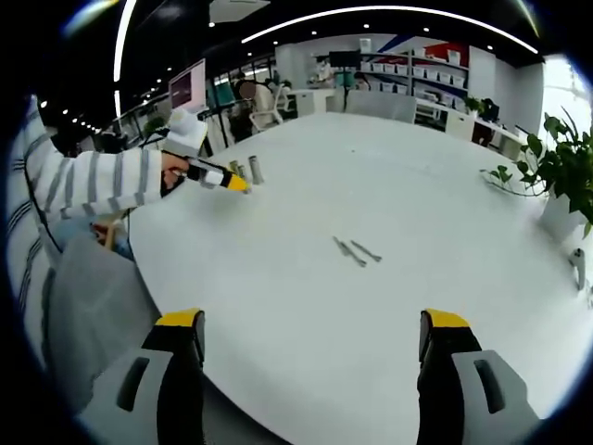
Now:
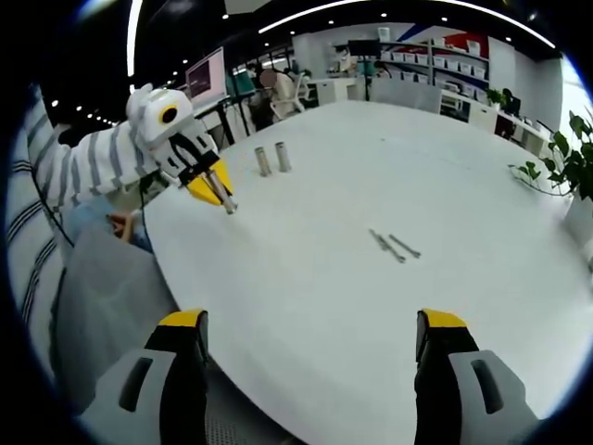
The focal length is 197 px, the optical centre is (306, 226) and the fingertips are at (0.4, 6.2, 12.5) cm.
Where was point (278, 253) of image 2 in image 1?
[249, 261]
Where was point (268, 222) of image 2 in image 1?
[241, 233]
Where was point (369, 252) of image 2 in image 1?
[332, 257]
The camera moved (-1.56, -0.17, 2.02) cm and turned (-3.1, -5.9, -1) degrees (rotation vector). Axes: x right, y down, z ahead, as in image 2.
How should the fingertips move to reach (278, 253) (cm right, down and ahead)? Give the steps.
In image 1: (249, 261)
Lens distortion: small
Corrected for the turn = (249, 261) rotated by (3.1, 5.9, 1) degrees = (270, 249)
Parallax in x = 270 - 278 = -8 px, too small to triangulate
Estimated depth ≈ 25.9 cm
Right of the camera = (x - centre x) · depth / focal length = (278 - 306) · 25.9 / 197 = -3.7 cm
Down from the camera = (y - centre y) · depth / focal length = (253 - 226) · 25.9 / 197 = 3.5 cm
Offset = (right, down, depth) - fingertips = (-3.7, 3.5, 25.9) - (0.4, 6.2, 12.5) = (-4.1, -2.7, 13.4) cm
Between the fingers? no
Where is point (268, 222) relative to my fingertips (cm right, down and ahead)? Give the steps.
In image 1: (241, 233)
Lens distortion: small
Corrected for the turn = (241, 233) rotated by (3.1, 5.9, 1) degrees = (263, 221)
Parallax in x = 263 - 268 = -5 px, too small to triangulate
Estimated depth ≈ 30.5 cm
Right of the camera ≈ -6.0 cm
Down from the camera ≈ -0.5 cm
Offset = (right, down, depth) - fingertips = (-6.0, -0.5, 30.5) - (0.4, 6.2, 12.5) = (-6.4, -6.7, 18.0) cm
Between the fingers? no
